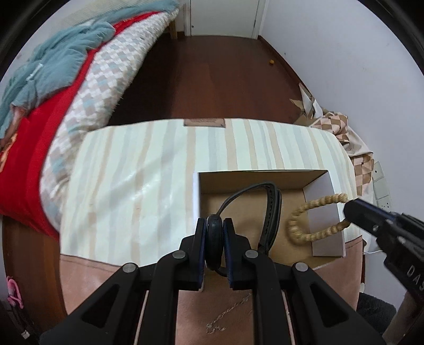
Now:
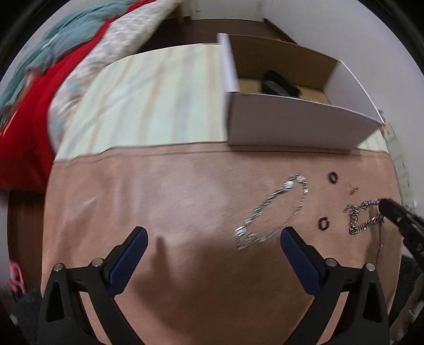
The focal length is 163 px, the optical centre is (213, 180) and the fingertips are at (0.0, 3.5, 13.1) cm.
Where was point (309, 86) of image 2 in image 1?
[288, 188]
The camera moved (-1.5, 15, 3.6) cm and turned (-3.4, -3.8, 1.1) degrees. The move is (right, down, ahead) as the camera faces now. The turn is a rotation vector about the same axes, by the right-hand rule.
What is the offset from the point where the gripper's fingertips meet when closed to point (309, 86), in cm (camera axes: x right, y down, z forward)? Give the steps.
Same point in image 1: (288, 188)
Lens distortion: too large to triangulate
Depth: about 18.9 cm
Right of the camera: about 15.0 cm
Down from the camera: about -14.7 cm
From the fingertips = (right, down, depth) - fingertips = (15.0, -14.7, 18.9) - (0.0, 3.5, 13.1) = (15.0, -18.2, 5.8) cm
Between the fingers? no
